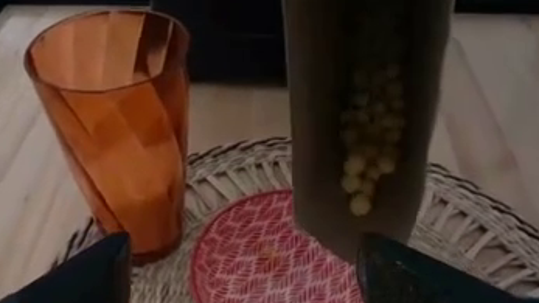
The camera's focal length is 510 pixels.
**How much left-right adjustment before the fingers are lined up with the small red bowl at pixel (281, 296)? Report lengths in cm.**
3 centimeters right

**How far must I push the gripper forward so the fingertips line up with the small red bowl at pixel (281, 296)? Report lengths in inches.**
6 inches

